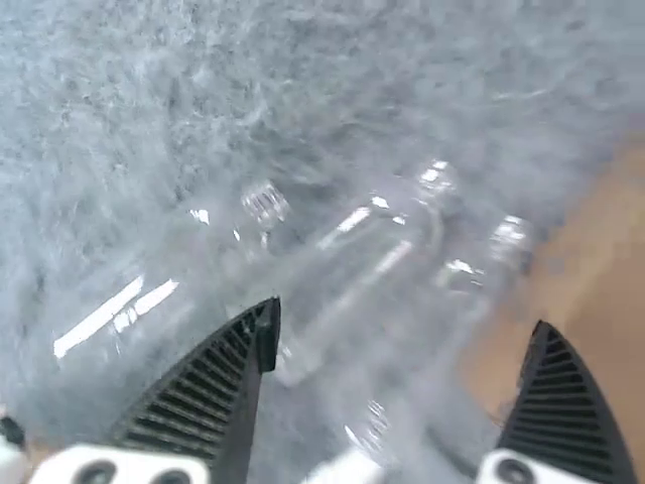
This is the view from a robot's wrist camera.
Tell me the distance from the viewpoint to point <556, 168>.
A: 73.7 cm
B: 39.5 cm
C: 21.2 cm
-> C
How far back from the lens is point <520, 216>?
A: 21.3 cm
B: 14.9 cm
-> A
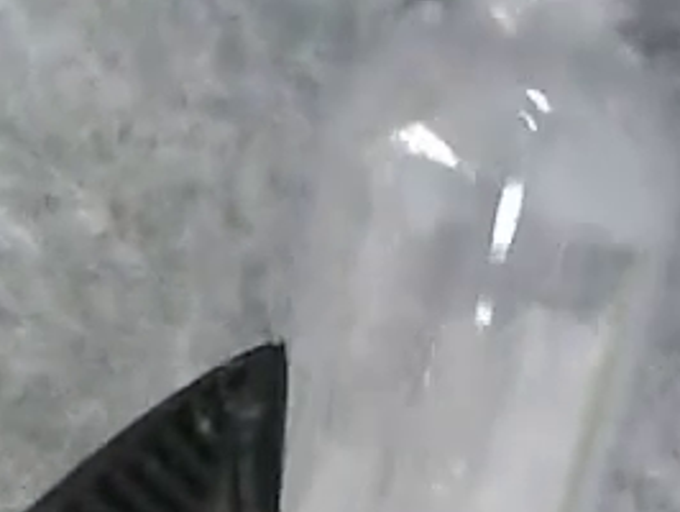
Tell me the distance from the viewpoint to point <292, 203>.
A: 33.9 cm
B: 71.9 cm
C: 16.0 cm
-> C
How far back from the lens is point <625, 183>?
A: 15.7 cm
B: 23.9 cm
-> A
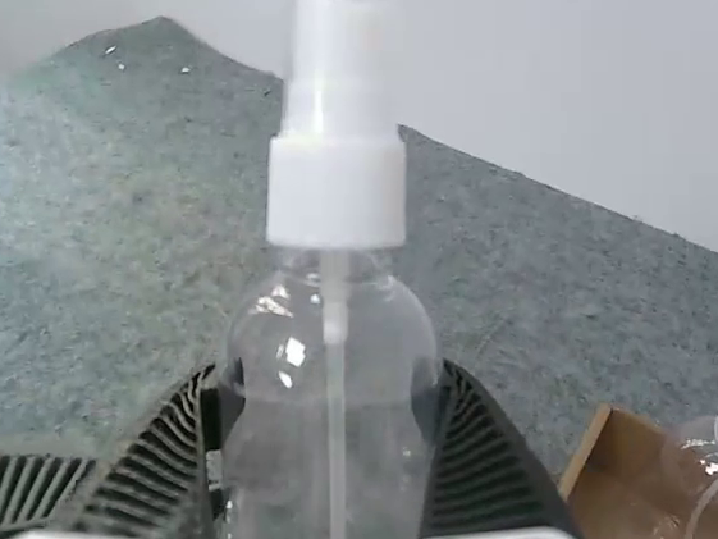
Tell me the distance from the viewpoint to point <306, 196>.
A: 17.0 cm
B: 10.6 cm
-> B
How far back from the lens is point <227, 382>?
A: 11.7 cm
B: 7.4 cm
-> A
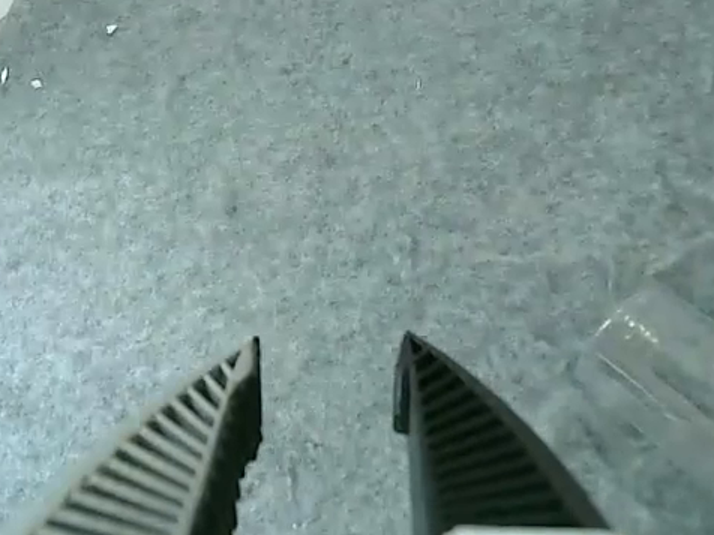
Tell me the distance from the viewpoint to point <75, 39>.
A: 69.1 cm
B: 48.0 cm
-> B
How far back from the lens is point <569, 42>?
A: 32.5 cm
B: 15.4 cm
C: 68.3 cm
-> A
